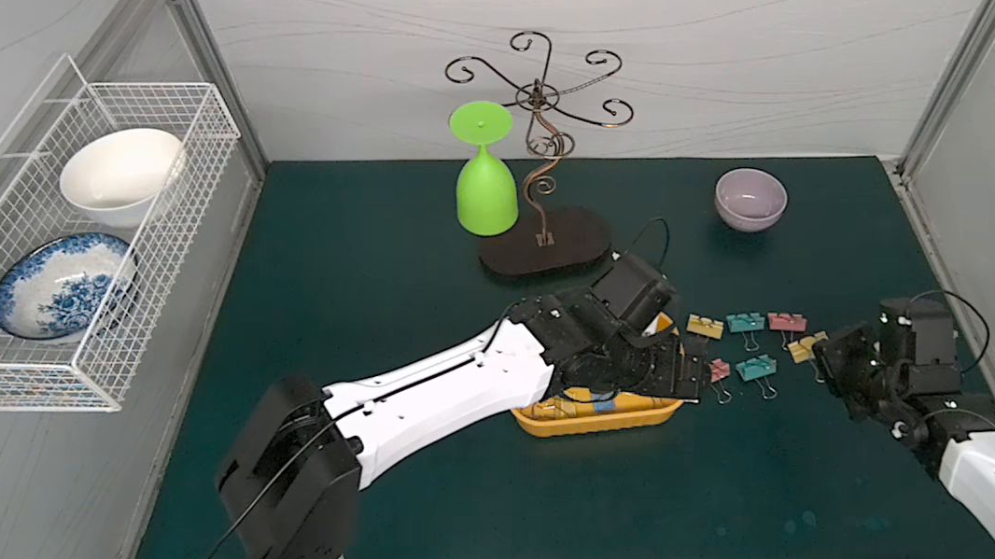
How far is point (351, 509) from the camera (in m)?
0.444
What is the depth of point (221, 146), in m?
0.789
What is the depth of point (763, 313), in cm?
103.7
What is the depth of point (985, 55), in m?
1.068
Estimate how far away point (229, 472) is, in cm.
48.1
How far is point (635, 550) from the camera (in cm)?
81.9
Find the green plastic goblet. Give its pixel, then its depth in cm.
(487, 200), 88.5 cm
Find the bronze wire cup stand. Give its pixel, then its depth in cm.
(546, 239), 110.9 cm
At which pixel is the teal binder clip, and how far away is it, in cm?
(749, 324), 99.9 cm
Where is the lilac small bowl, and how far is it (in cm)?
(749, 200), 116.6 cm
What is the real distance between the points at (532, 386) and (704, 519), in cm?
41.2
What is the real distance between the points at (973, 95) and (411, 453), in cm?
107.4
